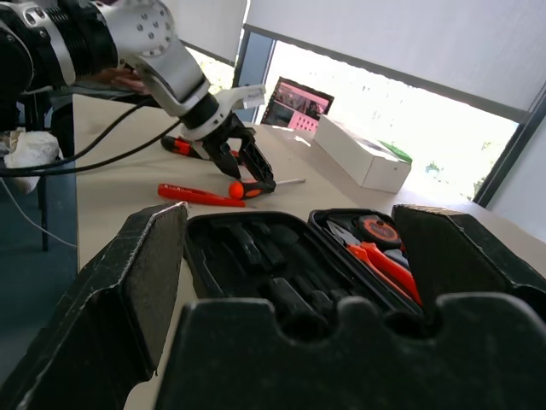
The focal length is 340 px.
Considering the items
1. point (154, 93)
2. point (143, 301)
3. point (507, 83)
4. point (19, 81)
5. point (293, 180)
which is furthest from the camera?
point (507, 83)

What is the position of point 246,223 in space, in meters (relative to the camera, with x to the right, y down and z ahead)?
(-0.021, 0.020, 0.351)

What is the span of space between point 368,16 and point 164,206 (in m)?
1.002

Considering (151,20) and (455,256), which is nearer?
(455,256)

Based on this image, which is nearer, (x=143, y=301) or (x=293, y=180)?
(x=143, y=301)

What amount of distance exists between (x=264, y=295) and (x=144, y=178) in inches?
8.63

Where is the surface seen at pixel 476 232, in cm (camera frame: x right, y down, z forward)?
(4.3, 0.6, 6.9)

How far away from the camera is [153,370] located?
0.068 meters

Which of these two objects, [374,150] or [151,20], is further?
[374,150]

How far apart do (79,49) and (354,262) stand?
305 millimetres

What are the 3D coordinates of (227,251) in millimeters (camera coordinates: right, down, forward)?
(-38, 45, 320)

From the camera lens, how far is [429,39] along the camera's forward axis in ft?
2.627

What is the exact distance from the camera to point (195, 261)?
0.932 feet

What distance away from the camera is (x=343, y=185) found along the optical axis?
0.585 meters

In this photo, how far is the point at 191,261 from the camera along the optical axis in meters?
0.286

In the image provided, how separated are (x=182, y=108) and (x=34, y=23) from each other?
0.140 metres

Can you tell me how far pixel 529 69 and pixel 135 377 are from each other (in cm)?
88.5

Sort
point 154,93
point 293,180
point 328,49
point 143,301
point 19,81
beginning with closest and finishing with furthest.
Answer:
point 143,301
point 19,81
point 154,93
point 293,180
point 328,49

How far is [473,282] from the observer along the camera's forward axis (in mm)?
66

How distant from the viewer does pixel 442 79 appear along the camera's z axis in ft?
2.575

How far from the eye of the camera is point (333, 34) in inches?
38.32

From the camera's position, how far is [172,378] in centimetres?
4.2

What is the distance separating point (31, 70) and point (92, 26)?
0.060m
